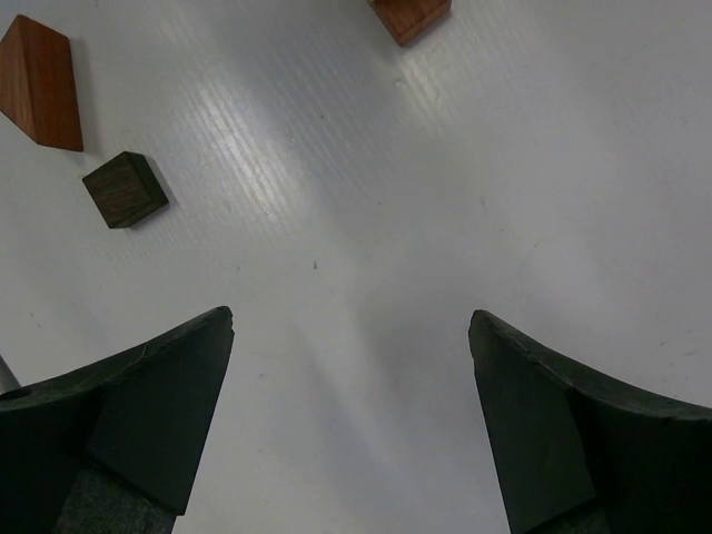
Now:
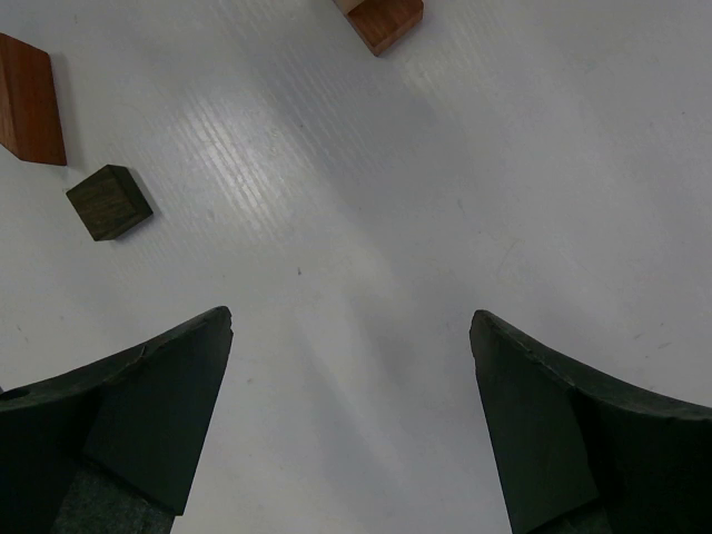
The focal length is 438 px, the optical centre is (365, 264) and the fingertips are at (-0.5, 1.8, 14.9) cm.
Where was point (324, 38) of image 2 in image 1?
[347, 26]
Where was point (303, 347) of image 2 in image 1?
[314, 344]
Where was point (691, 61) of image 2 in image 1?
out of view
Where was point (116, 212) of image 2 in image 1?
[132, 200]
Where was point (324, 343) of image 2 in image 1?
[335, 340]
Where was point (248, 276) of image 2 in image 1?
[263, 269]
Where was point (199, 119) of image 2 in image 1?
[218, 108]
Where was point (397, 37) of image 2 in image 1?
[424, 27]
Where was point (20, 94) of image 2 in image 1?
[39, 77]
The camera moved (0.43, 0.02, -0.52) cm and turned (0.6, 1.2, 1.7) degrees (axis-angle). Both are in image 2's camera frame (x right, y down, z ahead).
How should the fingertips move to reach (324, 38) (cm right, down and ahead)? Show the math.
In image 1: (347, 26)
Lens distortion: small
Corrected for the turn = (347, 26) rotated by (-0.6, -1.2, -1.7) degrees = (331, 32)
Shift in x = 331 - 324 = 7 px, too small to triangulate
Estimated depth ≈ 21.6 cm
Right of the camera ≈ -2.0 cm
Down from the camera ≈ -11.3 cm
From the fingertips = (right, down, depth) - fingertips = (-2.0, -11.3, 21.6) - (-0.5, 1.8, 14.9) = (-1.5, -13.1, 6.7) cm
Between the fingers? no
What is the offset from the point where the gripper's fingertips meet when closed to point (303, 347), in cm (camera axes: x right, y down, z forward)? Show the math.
In image 1: (314, 344)
Lens distortion: small
Corrected for the turn = (314, 344) rotated by (-0.6, -1.2, -1.7) degrees = (307, 351)
Shift in x = 307 - 303 = 4 px, too small to triangulate
Estimated depth ≈ 23.8 cm
Right of the camera = (x - centre x) × depth / focal length = (303 - 365) × 23.8 / 438 = -3.4 cm
Down from the camera = (y - centre y) × depth / focal length = (347 - 264) × 23.8 / 438 = 4.5 cm
From the fingertips = (right, down, depth) - fingertips = (-3.4, 4.5, 23.8) - (-0.5, 1.8, 14.9) = (-2.9, 2.7, 8.9) cm
Between the fingers? no
